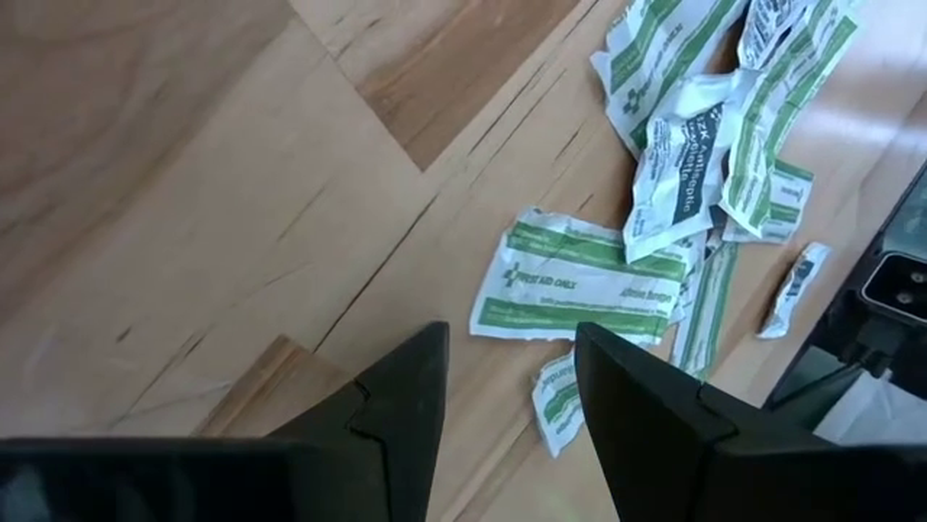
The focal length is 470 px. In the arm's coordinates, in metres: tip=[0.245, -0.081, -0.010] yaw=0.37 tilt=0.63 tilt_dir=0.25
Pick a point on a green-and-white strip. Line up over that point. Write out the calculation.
Green-and-white strip: at (588, 280)
Where the gripper would land: (474, 321)
Offset right in the image ≈ 0.043 m
Offset up in the image ≈ 0.000 m
Image right, in the arm's axes = (cos(yaw), sin(yaw)) = (cos(0.37), sin(0.37)) = (0.932, 0.362)
Image up, in the arm's axes = (-sin(yaw), cos(yaw)) = (-0.362, 0.932)
Move = offset right * image right + offset up * image up = 0.043 * (0.932, 0.362) + 0.000 * (-0.362, 0.932) = (0.040, 0.016) m
New position = tip + move = (0.245, -0.081) + (0.040, 0.016) = (0.285, -0.065) m
Distance to move = sqrt(0.040^2 + 0.016^2) = 0.043 m
Lined up before moving (within 0.02 m)? 0.043 >= 0.02, so no
